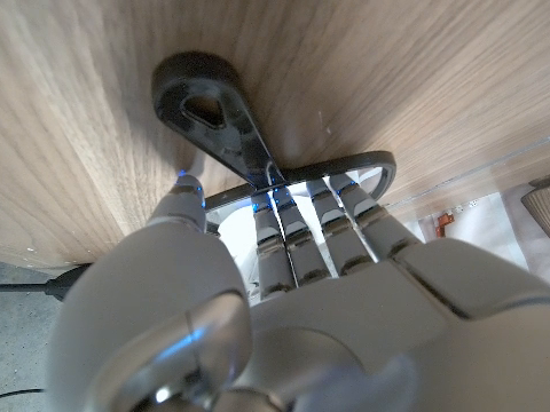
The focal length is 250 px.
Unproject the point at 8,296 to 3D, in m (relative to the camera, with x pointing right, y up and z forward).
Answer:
(-0.696, -0.220, 0.677)

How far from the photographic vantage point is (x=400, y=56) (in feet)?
0.322

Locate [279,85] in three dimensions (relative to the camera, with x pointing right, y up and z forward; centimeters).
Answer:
(0.2, 4.3, 9.9)

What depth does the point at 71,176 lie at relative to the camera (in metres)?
0.131

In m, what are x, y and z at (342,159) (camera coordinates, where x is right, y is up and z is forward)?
(0.043, 0.027, 0.162)

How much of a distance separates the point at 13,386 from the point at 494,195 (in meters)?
1.184

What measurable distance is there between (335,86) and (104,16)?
7.9 cm

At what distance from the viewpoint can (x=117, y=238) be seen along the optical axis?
0.814 ft

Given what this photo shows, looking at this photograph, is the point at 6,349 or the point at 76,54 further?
the point at 6,349

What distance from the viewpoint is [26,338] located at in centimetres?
67.4

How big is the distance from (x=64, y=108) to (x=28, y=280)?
2.899 feet

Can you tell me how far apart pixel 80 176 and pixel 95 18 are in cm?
9.1

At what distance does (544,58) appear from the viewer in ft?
0.386

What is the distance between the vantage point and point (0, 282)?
26.64 inches

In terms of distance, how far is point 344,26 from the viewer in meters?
0.081

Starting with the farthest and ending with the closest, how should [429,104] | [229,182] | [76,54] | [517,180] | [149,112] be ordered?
[517,180] → [229,182] → [429,104] → [149,112] → [76,54]

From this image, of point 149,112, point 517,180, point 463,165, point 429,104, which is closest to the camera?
point 149,112

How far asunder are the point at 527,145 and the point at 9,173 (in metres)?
0.384

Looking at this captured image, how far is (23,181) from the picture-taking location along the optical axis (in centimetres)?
12.6

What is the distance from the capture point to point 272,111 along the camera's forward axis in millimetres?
112

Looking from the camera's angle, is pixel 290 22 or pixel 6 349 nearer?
pixel 290 22

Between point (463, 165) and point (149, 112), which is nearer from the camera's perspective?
point (149, 112)

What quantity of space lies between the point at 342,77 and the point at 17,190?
0.540 ft
